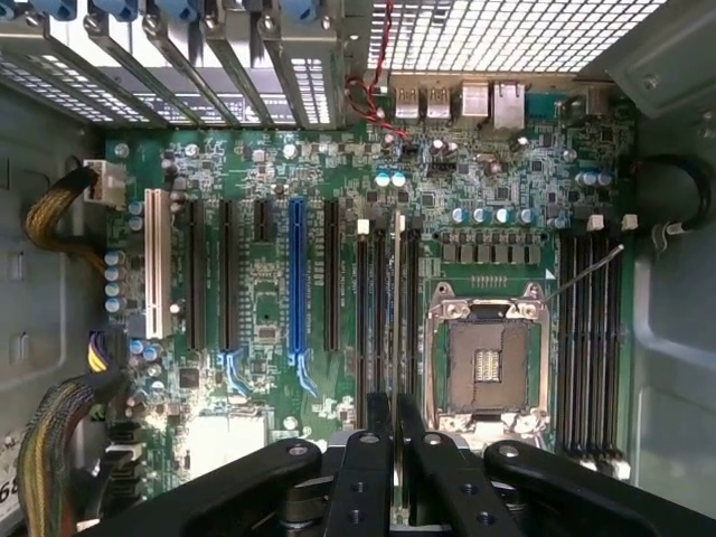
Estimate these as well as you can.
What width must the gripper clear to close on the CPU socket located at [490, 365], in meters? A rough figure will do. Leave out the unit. 0.05
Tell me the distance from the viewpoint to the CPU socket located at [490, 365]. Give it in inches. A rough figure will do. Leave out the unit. 11
